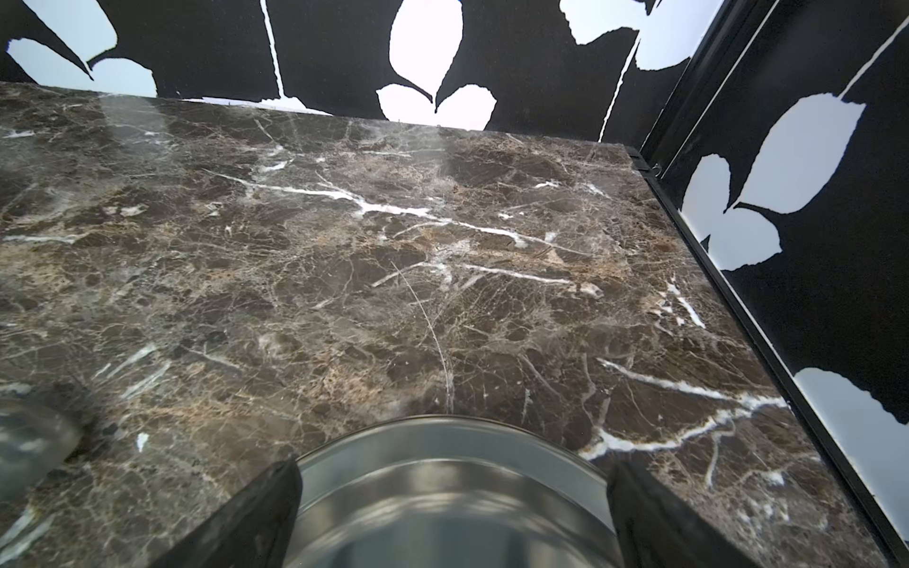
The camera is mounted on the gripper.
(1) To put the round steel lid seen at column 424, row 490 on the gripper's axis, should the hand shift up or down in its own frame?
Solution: down
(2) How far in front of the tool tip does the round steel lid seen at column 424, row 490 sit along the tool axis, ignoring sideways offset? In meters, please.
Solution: 0.03 m
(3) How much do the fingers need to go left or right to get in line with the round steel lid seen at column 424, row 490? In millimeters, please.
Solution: 13 mm to the left
